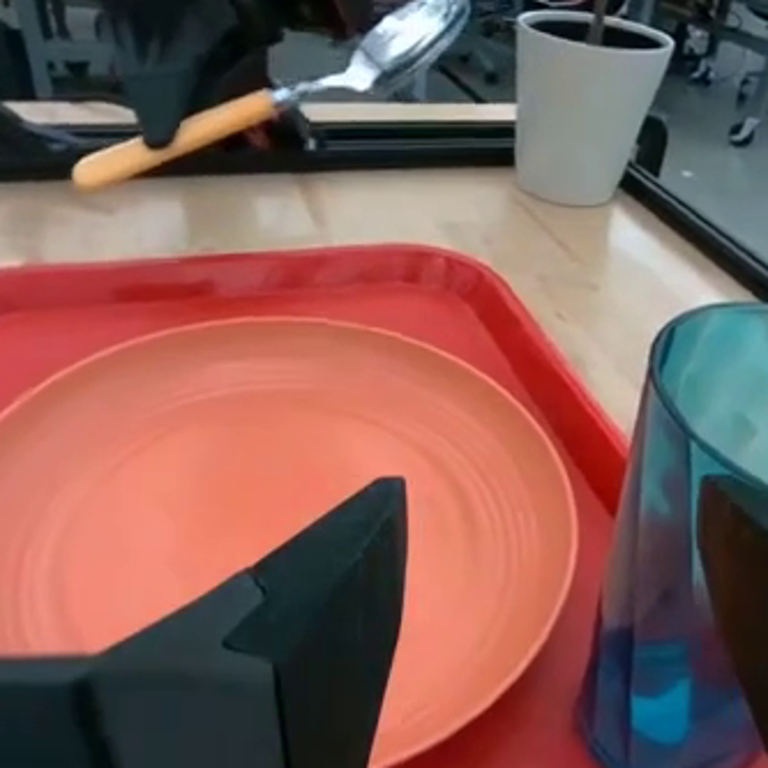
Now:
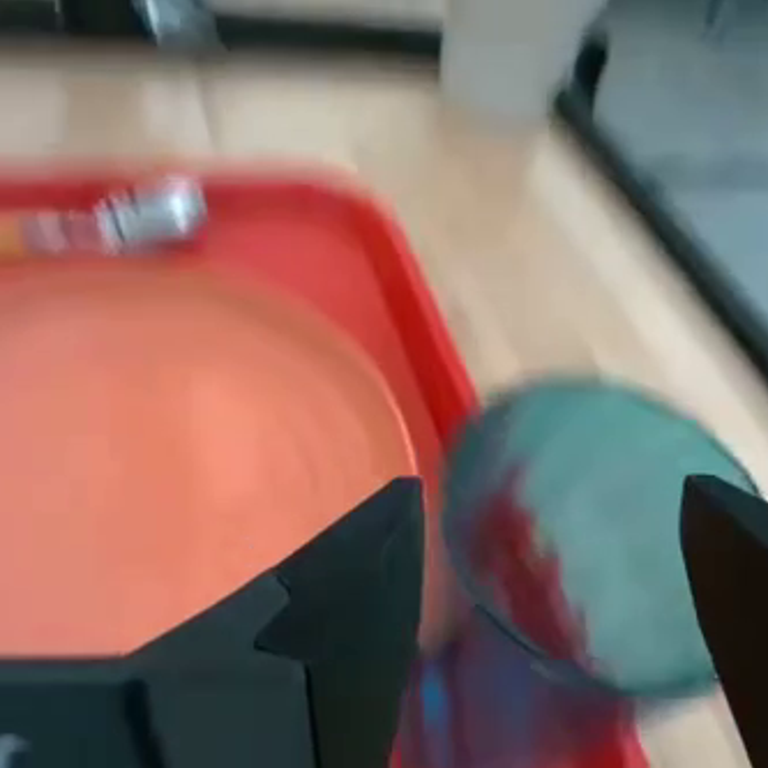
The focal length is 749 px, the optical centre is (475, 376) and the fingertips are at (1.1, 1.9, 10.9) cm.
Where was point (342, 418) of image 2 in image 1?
[482, 441]
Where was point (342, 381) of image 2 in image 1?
[472, 407]
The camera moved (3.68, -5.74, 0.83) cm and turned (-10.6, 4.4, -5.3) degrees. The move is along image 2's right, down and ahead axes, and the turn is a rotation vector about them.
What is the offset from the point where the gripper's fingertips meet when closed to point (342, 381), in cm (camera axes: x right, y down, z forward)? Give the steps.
In image 1: (472, 407)
Lens distortion: small
With the camera's turn undone = (472, 407) rotated by (10.6, -4.4, 5.3) degrees = (418, 265)
Disparity in y = 265 - 381 = -116 px
Pixels from centre = 265 - 376 = -111 px
Depth = (focal length · move down - pixels from centre · move ahead) / disparity = (749 · (-5.74) - (-111) · 0.83) / (-116) = (-4299.26 - (-92.13)) / (-116) = -4207.13 / (-116) = 36.3 cm
Right of the camera = (x - centre x) · depth / focal length = (342 - 475) · 36.3 / 749 = -6.4 cm
Down from the camera = (y - centre y) · depth / focal length = (381 - 376) · 36.3 / 749 = 0.2 cm
Offset = (right, down, depth) - fingertips = (-6.4, 0.2, 36.3) - (1.1, 1.9, 10.9) = (-7.5, -1.7, 25.4) cm
Would the fingertips close on that exact spot? no
